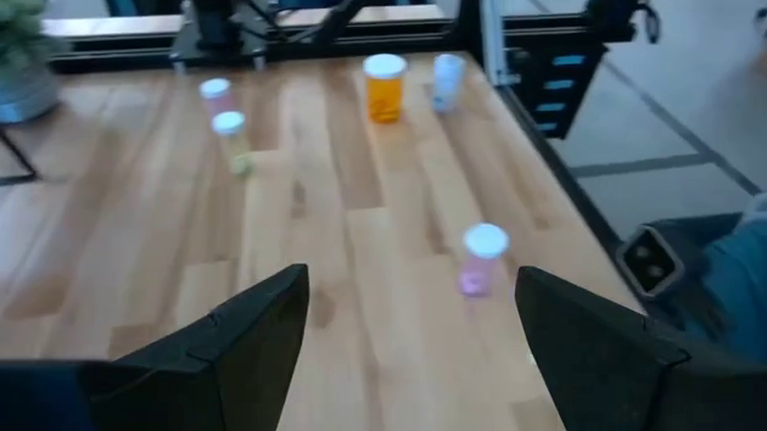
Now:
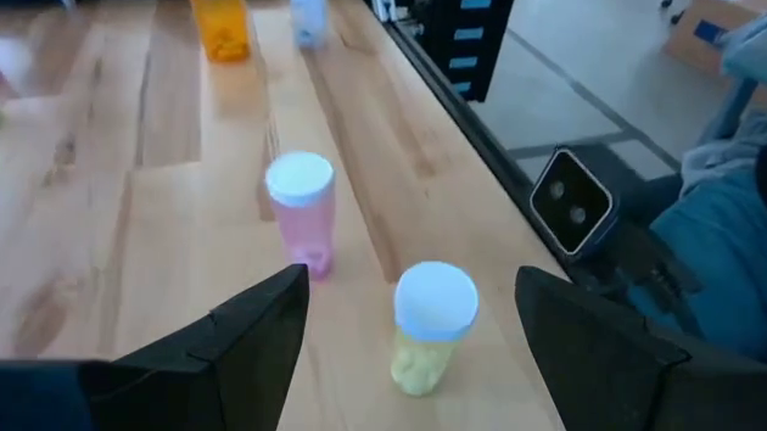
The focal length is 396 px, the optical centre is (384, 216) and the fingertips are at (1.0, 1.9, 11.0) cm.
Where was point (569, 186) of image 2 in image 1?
[651, 252]
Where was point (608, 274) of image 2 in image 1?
[675, 311]
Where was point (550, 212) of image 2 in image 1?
[637, 266]
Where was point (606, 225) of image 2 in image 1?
[676, 281]
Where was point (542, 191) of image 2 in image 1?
[631, 252]
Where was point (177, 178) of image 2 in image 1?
[374, 218]
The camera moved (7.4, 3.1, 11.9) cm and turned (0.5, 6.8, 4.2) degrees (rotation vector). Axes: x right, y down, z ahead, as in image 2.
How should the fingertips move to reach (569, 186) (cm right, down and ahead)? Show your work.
Same point in image 1: (651, 252)
Lens distortion: small
Without the rotation = (651, 252) rotated by (-0.5, -6.8, -4.2) degrees = (589, 236)
Shift in y = 236 - 186 = 50 px
Pixels from centre = 236 - 216 = 20 px
Depth = (focal length * move down - pixels from centre * move ahead) / shift = (396 * 3.1 - 20 * 11.9) / 50 = (1227.6 - 238) / 50 = 989.6 / 50 = 19.8 cm
Right of the camera = (x - centre x) * depth / focal length = (569 - 384) * 19.8 / 396 = 9.2 cm
Down from the camera = (y - centre y) * depth / focal length = (186 - 216) * 19.8 / 396 = -1.5 cm
From the fingertips = (right, down, depth) - fingertips = (9.2, -1.5, 19.8) - (1.0, 1.9, 11.0) = (8.2, -3.4, 8.8) cm
Would the fingertips close on that exact spot? no
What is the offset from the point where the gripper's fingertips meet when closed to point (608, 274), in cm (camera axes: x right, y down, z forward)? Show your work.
Same point in image 1: (675, 311)
Lens distortion: small, but the shift is too small to rely on once the turn is undone
Estimated depth ~ 19.6 cm
Right of the camera = (x - centre x) * depth / focal length = (608 - 384) * 19.6 / 396 = 11.1 cm
Down from the camera = (y - centre y) * depth / focal length = (274 - 216) * 19.6 / 396 = 2.9 cm
From the fingertips = (right, down, depth) - fingertips = (11.1, 2.9, 19.6) - (1.0, 1.9, 11.0) = (10.1, 1.0, 8.6) cm
Would the fingertips close on that exact spot? no
